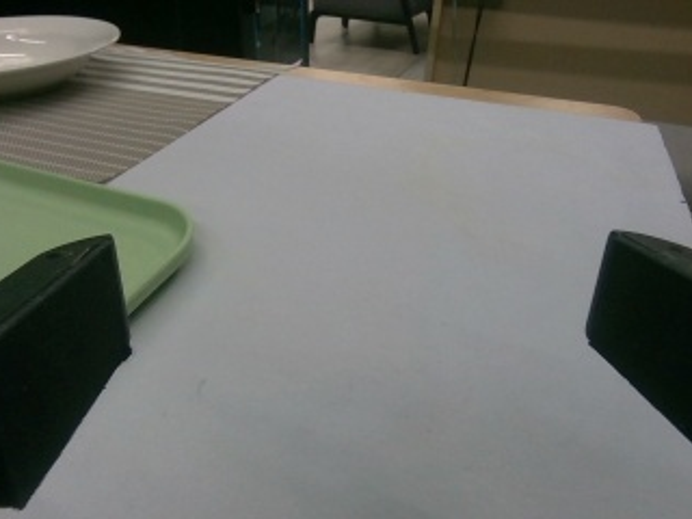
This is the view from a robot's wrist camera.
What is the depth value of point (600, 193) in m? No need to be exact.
0.28 m
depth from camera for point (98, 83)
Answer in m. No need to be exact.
0.42 m
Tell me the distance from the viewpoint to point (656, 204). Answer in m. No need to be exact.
0.27 m
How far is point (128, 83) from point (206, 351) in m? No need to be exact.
0.35 m
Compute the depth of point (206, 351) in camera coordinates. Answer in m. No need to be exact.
0.18 m
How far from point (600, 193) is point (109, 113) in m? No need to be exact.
0.36 m
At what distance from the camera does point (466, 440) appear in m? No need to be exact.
0.15 m
